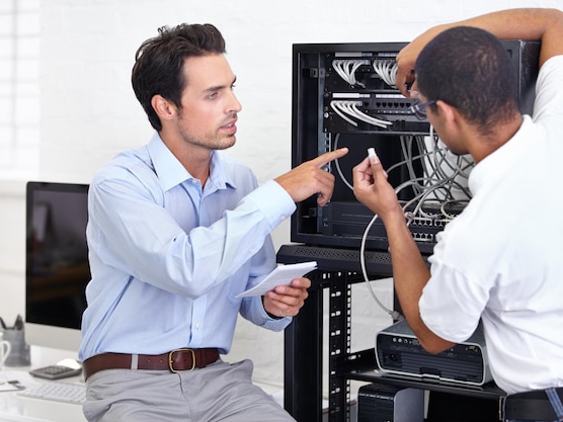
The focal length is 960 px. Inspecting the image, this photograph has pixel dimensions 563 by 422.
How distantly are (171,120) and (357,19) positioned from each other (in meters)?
0.72

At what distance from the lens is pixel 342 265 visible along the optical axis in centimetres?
188

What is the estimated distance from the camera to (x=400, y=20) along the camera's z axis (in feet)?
8.14

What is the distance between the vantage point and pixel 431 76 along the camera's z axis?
1.51 metres

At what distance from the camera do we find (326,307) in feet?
8.83

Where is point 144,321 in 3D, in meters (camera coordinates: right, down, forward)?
(-0.29, 0.23, 2.00)

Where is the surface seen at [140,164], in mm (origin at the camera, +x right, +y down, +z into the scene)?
(-298, -98, 2019)

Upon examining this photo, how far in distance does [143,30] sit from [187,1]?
7.5 inches

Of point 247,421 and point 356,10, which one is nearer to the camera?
point 247,421

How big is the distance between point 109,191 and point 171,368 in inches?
15.5

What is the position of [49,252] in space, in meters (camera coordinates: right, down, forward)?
(-0.66, 0.12, 2.74)

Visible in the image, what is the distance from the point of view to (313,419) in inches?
81.7

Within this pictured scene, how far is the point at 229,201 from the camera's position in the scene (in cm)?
213

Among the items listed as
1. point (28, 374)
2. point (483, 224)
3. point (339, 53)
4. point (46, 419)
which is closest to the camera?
point (483, 224)

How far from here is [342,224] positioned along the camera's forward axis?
6.51 ft

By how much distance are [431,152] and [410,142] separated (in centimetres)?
15

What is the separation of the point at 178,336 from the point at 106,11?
1388 millimetres

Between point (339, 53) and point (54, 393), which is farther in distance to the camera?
point (54, 393)

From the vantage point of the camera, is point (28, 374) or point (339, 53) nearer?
point (339, 53)

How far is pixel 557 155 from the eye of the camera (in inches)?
58.7

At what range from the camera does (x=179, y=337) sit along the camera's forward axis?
79.4 inches

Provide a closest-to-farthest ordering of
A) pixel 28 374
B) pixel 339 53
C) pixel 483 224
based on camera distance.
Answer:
pixel 483 224 → pixel 339 53 → pixel 28 374

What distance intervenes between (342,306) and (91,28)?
142cm
